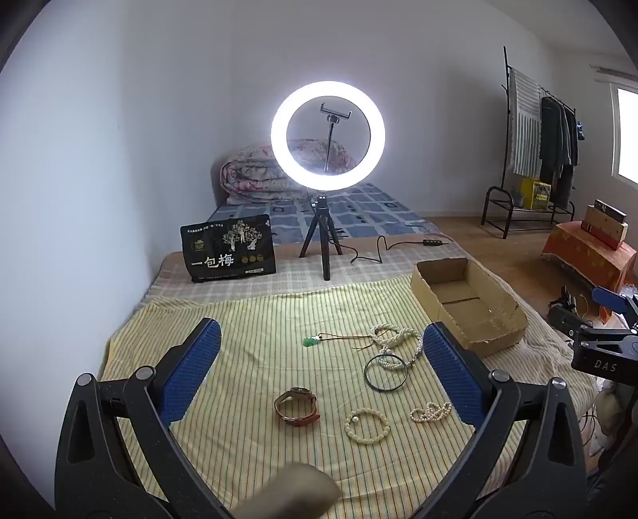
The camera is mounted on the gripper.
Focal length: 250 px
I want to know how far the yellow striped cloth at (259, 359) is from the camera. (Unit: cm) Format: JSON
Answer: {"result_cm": 37.6}
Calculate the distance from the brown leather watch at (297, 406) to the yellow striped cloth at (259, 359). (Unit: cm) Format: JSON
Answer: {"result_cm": 11.0}
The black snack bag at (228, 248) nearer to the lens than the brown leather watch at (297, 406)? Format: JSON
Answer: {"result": false}
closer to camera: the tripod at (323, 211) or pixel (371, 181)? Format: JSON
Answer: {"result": "tripod at (323, 211)"}
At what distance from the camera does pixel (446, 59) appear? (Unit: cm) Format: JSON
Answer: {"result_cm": 137.9}
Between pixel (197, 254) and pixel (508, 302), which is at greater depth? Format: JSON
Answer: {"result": "pixel (197, 254)"}
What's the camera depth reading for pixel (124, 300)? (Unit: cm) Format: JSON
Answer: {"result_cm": 43.0}
